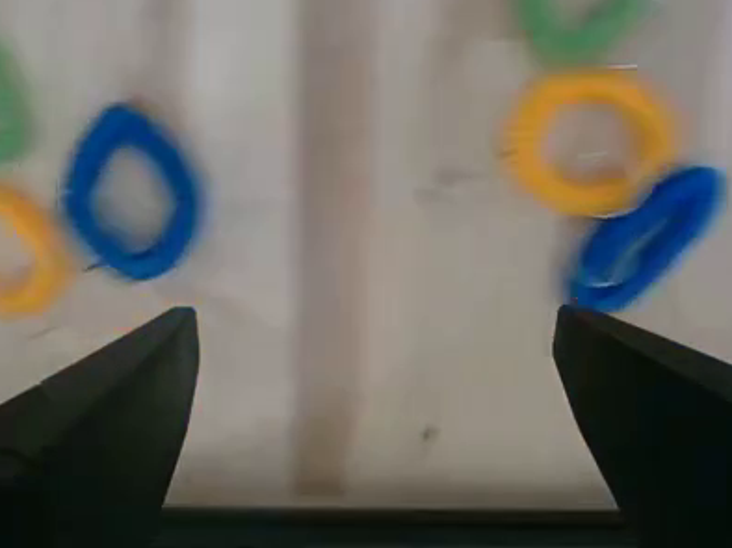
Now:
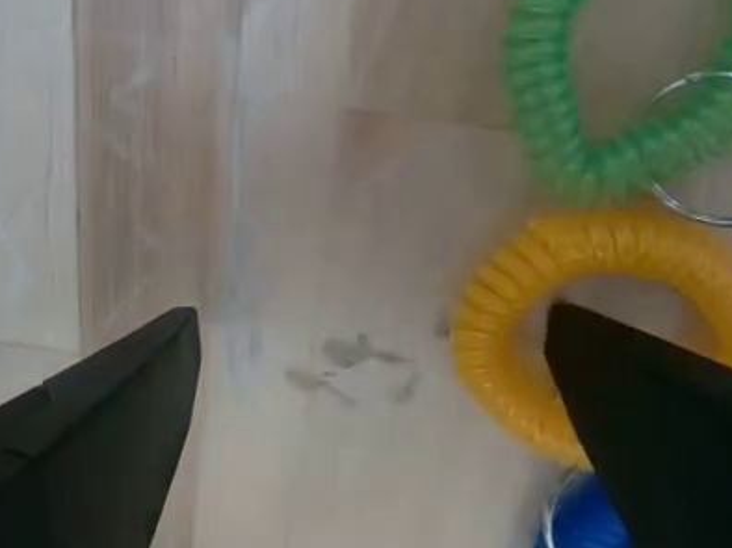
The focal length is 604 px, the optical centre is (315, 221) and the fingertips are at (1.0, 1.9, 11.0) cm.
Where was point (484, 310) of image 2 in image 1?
[518, 141]
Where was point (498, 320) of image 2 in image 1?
[526, 145]
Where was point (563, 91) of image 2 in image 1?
[548, 7]
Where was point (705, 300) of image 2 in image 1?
[629, 109]
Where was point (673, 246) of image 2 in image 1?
[610, 88]
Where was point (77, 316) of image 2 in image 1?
[290, 178]
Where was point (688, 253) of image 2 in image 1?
[618, 85]
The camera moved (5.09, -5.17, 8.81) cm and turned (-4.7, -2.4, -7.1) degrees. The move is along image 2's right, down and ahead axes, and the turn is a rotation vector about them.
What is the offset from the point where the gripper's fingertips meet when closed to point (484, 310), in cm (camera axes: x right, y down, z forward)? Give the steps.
In image 1: (518, 141)
Lens distortion: small
Corrected for the turn = (518, 141) rotated by (4.7, 2.4, 7.1) degrees = (561, 117)
Parallax in y = 117 - 310 = -193 px
Pixels from centre = 117 - 221 = -104 px
Depth = (focal length * move down - pixels from centre * move ahead) / parallax = (604 * (-5.17) - (-104) * 8.81) / (-193) = (-3122.68 - (-916.24)) / (-193) = -2206.44 / (-193) = 11.4 cm
Right of the camera = (x - centre x) * depth / focal length = (484 - 315) * 11.4 / 604 = 3.2 cm
Down from the camera = (y - centre y) * depth / focal length = (310 - 221) * 11.4 / 604 = 1.7 cm
Offset = (right, down, depth) - fingertips = (3.2, 1.7, 11.4) - (1.0, 1.9, 11.0) = (2.2, -0.2, 0.4) cm
Between the fingers? maybe
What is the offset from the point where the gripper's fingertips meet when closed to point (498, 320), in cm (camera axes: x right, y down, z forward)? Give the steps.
In image 1: (526, 145)
Lens distortion: small
Corrected for the turn = (526, 145) rotated by (4.7, 2.4, 7.1) degrees = (569, 122)
Parallax in y = 122 - 320 = -198 px
Pixels from centre = 122 - 221 = -99 px
Depth = (focal length * move down - pixels from centre * move ahead) / parallax = (604 * (-5.17) - (-99) * 8.81) / (-198) = (-3122.68 - (-872.19)) / (-198) = -2250.49 / (-198) = 11.4 cm
Right of the camera = (x - centre x) * depth / focal length = (498 - 315) * 11.4 / 604 = 3.5 cm
Down from the camera = (y - centre y) * depth / focal length = (320 - 221) * 11.4 / 604 = 1.9 cm
Offset = (right, down, depth) - fingertips = (3.5, 1.9, 11.4) - (1.0, 1.9, 11.0) = (2.5, 0.0, 0.4) cm
Between the fingers? maybe
